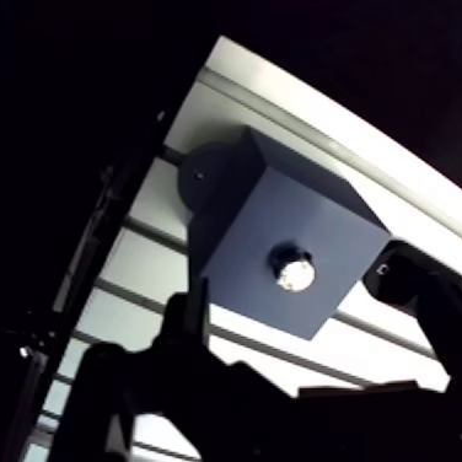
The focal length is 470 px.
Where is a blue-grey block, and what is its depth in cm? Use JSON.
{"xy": [280, 203], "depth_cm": 21.1}
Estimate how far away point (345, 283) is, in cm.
23.6
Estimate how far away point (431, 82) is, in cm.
118.6
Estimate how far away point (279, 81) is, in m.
0.253
